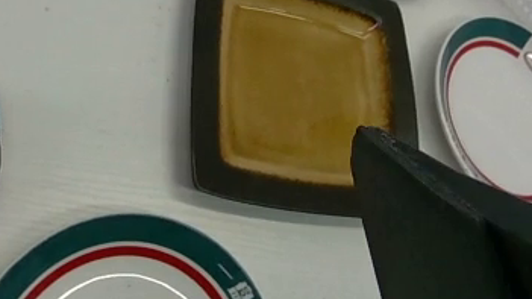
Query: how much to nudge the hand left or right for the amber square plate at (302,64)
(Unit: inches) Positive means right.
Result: 3.6
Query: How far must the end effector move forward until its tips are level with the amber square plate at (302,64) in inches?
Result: 8.9
